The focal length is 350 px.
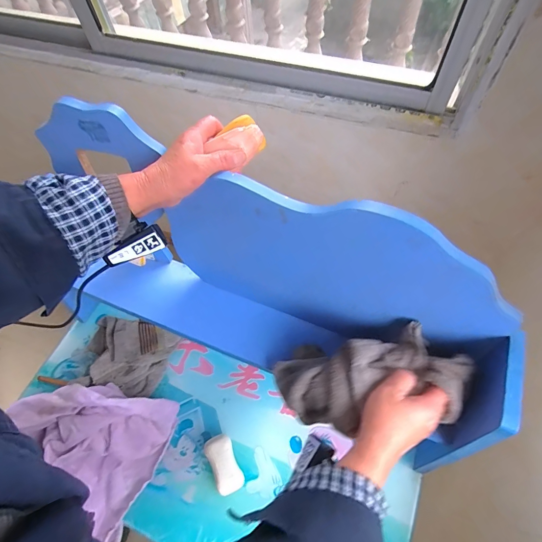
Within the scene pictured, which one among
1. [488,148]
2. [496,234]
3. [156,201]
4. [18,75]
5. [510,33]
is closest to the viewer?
[156,201]

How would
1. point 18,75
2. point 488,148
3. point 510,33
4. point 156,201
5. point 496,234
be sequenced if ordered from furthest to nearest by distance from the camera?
1. point 18,75
2. point 496,234
3. point 488,148
4. point 510,33
5. point 156,201

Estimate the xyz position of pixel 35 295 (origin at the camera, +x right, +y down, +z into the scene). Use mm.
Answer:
(-224, 24, 331)

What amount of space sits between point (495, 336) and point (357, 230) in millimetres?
200

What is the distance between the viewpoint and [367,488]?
325mm

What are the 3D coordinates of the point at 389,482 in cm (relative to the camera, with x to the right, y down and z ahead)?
(19.0, 33.9, 55.6)

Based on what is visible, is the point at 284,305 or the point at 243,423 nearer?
the point at 284,305

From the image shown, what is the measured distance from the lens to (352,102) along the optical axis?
0.713 metres

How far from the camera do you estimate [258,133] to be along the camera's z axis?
410 mm

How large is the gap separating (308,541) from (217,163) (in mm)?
374

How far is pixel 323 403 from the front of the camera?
418 mm

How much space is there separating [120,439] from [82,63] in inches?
33.50

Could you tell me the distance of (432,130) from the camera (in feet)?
2.275

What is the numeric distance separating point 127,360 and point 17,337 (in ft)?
3.012

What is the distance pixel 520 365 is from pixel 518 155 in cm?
50.5

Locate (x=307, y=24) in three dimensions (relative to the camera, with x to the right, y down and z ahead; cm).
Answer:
(17.8, -118.2, 167.1)

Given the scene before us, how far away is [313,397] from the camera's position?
0.429 meters

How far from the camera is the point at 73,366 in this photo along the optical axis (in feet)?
2.140

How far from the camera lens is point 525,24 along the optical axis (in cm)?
50.4

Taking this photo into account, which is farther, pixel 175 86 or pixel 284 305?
pixel 175 86

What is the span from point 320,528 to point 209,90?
2.677 ft

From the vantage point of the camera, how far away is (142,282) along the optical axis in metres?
0.592
